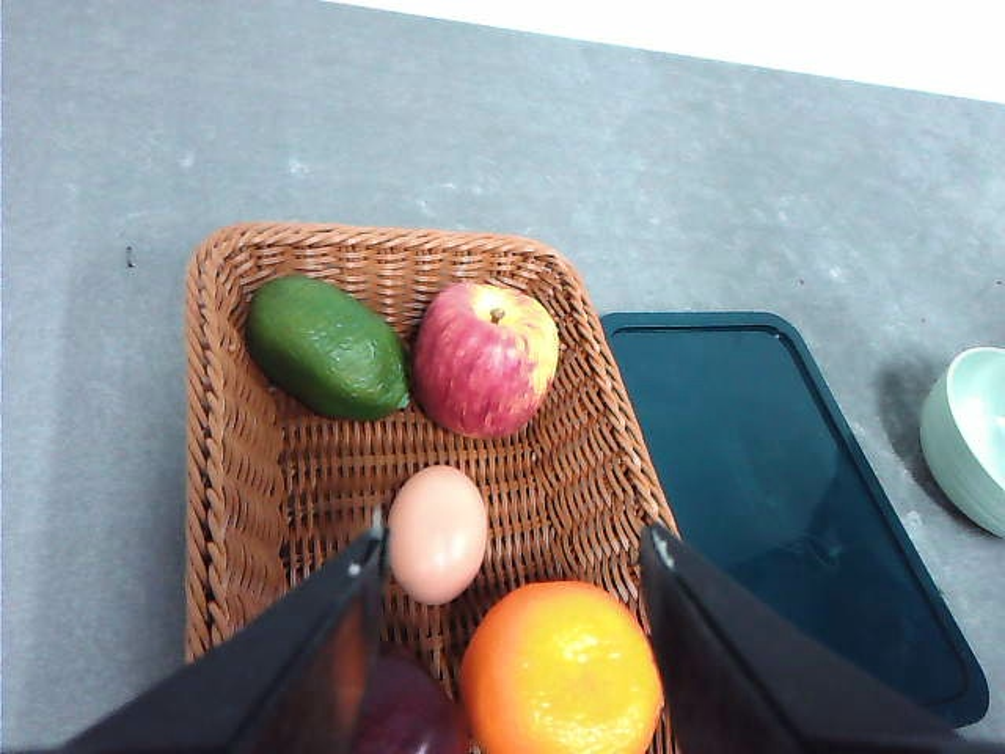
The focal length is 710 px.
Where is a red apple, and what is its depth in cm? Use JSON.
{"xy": [484, 355], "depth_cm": 32.4}
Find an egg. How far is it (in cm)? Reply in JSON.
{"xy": [437, 533], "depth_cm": 29.9}
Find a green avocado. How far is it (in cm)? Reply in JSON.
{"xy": [327, 347], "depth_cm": 32.2}
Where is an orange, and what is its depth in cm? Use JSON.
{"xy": [564, 671], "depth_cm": 26.0}
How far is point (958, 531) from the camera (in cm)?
45.8
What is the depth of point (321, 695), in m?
0.09
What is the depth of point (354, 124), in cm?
51.1
